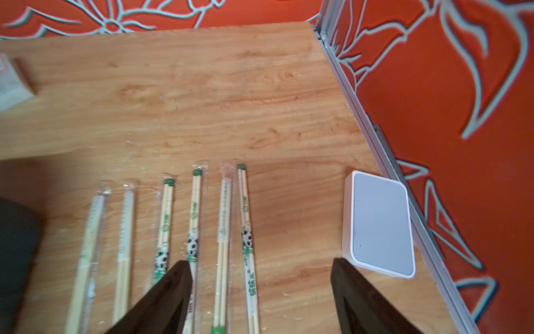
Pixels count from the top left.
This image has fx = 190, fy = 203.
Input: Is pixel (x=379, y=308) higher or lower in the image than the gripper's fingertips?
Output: lower
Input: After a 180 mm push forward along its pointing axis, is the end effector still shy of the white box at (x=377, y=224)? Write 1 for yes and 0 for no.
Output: 0
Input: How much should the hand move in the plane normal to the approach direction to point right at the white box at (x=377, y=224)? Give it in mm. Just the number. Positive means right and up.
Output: 133, -68
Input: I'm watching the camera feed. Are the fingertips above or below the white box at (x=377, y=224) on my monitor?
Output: below
